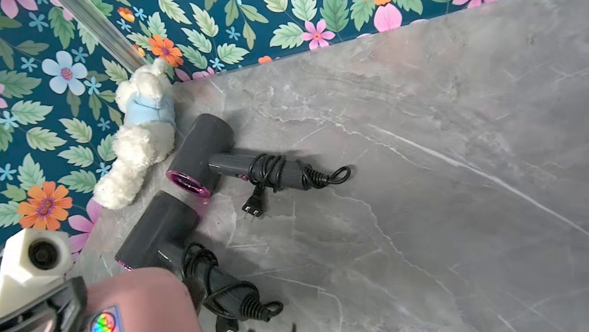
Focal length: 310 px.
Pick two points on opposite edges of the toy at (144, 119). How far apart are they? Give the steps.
Physical size ≈ 29.3 cm
Edges: (125, 205), (158, 58)
Size in pixels = √((158 - 125)² + (205 - 58)²) = 151 px
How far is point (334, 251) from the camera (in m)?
0.349
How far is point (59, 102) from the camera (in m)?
0.661
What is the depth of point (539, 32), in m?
0.346
